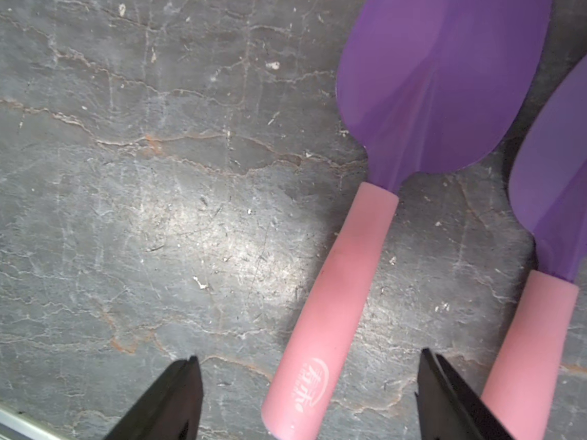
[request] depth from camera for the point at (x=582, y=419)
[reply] approximately 16.9 cm
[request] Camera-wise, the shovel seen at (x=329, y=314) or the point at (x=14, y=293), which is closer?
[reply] the shovel seen at (x=329, y=314)
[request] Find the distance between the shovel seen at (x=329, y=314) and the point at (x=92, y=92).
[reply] approximately 14.2 cm
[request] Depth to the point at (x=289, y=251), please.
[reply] approximately 16.6 cm
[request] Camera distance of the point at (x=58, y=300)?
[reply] approximately 18.9 cm
